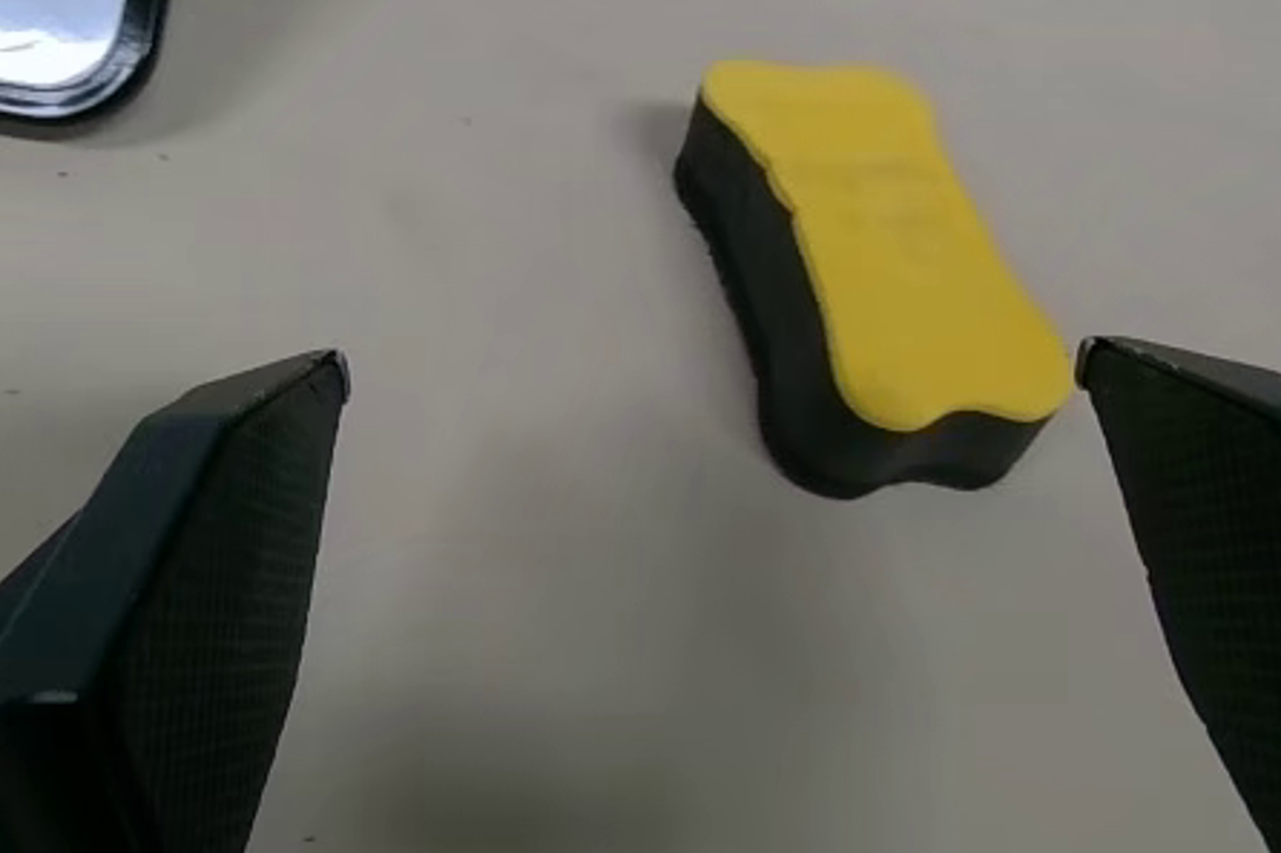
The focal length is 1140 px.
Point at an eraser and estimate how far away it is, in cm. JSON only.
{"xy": [877, 268], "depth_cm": 14.8}
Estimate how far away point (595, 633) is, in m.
0.132
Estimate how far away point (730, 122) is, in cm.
16.3
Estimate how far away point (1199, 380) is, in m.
0.084
